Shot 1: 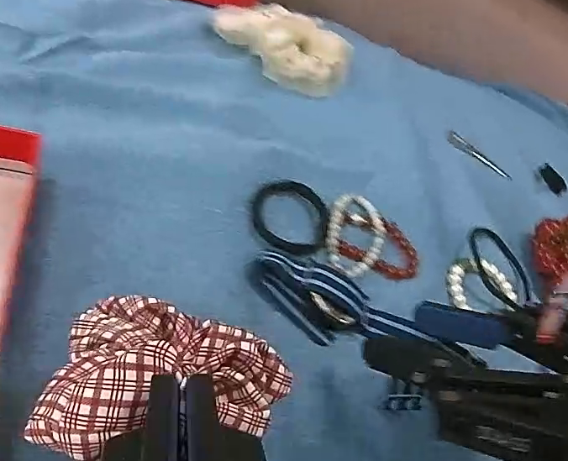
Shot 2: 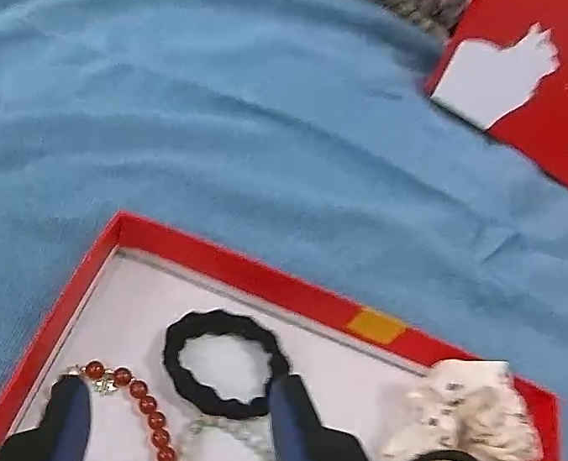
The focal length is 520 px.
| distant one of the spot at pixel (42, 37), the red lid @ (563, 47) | the red lid @ (563, 47) |
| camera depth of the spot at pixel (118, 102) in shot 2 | 12.1 inches |
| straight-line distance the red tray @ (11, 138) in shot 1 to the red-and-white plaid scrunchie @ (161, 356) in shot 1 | 7.0 inches |
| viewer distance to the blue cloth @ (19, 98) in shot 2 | 11.0 inches |
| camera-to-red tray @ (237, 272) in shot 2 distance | 9.4 inches |
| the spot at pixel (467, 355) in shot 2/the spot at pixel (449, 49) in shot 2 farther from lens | the spot at pixel (449, 49) in shot 2 |
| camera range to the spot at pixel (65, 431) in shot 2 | 3.6 inches |
